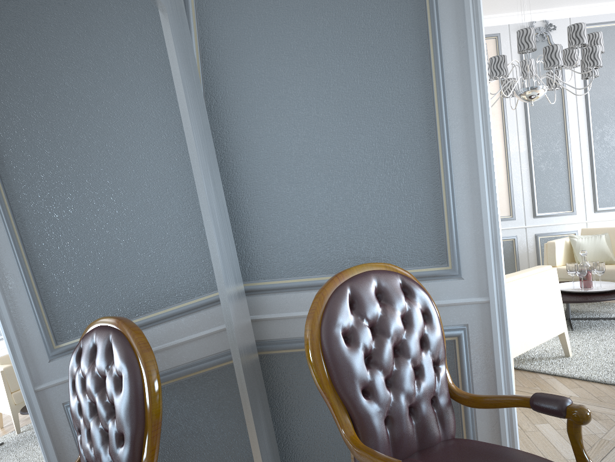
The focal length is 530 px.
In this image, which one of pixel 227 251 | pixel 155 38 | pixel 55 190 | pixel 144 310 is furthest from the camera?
pixel 227 251

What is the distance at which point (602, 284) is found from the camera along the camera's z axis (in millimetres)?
4036

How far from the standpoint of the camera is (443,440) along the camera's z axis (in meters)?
1.49

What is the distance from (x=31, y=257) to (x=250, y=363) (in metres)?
1.02

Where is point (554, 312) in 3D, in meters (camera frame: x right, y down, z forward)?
(1.42, 0.52, 3.06)

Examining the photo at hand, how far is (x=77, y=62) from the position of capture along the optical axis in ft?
2.72

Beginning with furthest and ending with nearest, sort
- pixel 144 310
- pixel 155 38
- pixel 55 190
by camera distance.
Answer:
pixel 155 38 > pixel 144 310 > pixel 55 190

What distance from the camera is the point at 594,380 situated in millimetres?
2721

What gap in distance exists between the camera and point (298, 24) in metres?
1.73

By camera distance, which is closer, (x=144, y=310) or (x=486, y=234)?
(x=144, y=310)

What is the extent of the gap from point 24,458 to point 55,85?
0.48 metres

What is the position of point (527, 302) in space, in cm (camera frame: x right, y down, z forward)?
(118, 43, 286)

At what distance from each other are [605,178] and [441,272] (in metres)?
4.35

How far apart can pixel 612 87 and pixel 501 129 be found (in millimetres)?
1139

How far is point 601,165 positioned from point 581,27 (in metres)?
2.21

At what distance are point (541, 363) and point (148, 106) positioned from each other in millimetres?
2762

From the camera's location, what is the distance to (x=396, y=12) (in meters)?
1.71

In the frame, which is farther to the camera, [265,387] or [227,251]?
[265,387]

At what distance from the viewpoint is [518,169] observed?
5266 mm

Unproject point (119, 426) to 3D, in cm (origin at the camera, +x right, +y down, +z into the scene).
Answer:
(-25, 28, 72)

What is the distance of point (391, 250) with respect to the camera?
1.73 metres

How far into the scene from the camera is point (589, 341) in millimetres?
3415

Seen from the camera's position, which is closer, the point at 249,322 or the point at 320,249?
the point at 249,322
